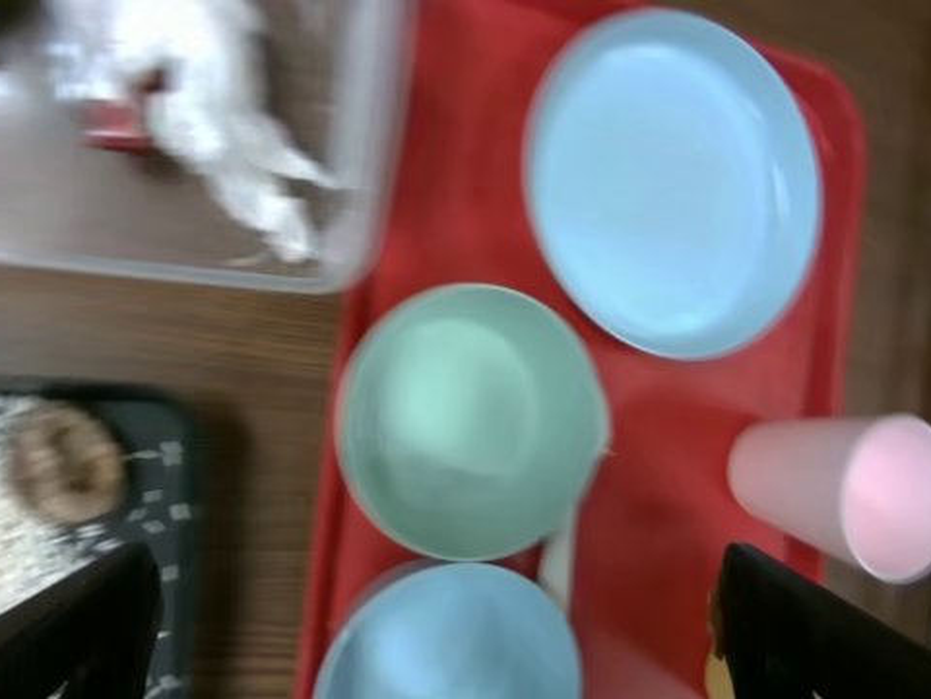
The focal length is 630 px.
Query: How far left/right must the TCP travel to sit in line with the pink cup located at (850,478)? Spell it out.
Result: Right seven inches
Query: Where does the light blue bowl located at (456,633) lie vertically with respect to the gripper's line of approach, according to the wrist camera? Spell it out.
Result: Down eight inches
